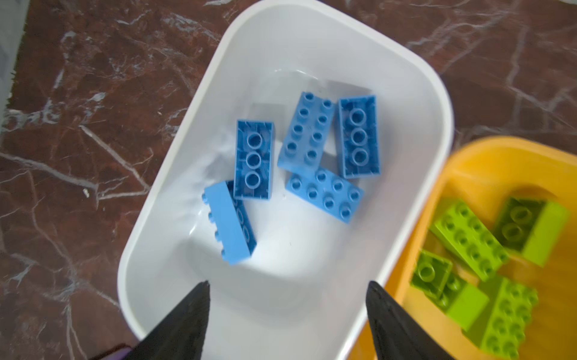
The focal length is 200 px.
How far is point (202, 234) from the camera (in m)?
0.199
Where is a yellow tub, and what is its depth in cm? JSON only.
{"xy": [502, 166], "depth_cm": 16.1}
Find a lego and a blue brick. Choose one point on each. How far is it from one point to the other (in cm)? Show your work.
Lego: at (255, 133), depth ≈ 17.5 cm
Blue brick: at (307, 133), depth ≈ 16.6 cm
Gap across the image ≈ 4.4 cm
Depth gap = 17.5 - 16.6 = 0.9 cm
Straight-line distance = sqrt(gap across the image^2 + depth gap^2) = sqrt(4.4^2 + 0.9^2) = 4.5 cm
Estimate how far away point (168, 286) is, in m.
0.166
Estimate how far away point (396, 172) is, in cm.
16.6
